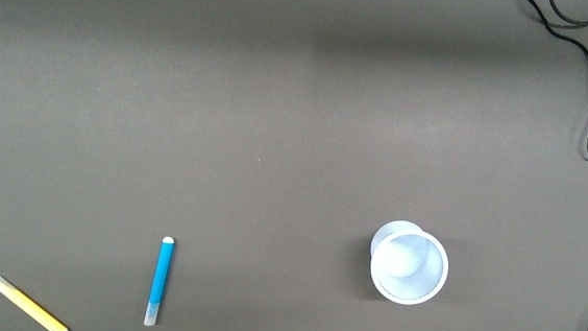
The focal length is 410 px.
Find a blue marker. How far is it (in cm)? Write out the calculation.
Pixel: (169, 242)
Edges: (149, 325), (169, 237)
Size in pixels = sqrt((169 - 149)**2 + (325 - 237)**2) = 90 px
Actual size ~ 13.6 cm
Distance = focal length * actual size / size in pixels = 410 * 13.6 / 90 = 62.0 cm
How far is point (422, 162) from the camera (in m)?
0.553
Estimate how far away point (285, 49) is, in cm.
54.1
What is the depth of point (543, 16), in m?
0.525
